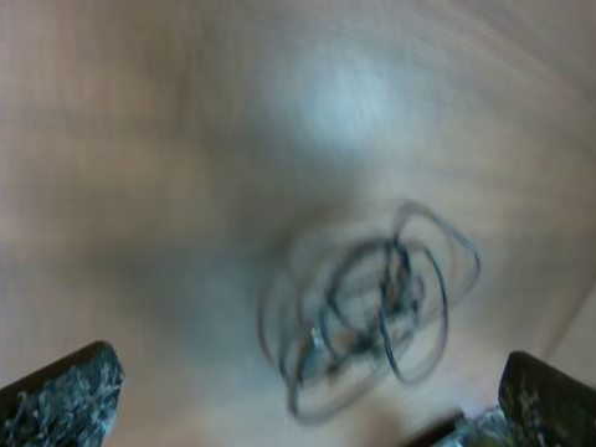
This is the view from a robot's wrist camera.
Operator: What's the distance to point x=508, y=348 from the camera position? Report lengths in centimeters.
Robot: 64.1
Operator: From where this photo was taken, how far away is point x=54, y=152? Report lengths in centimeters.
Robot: 15.0
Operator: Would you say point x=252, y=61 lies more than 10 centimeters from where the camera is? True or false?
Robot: True
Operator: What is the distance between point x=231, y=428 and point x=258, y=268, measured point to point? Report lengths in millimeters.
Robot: 143
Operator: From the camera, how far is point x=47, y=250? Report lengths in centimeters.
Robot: 16.5
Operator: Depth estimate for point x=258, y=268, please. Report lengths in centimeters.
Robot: 23.6
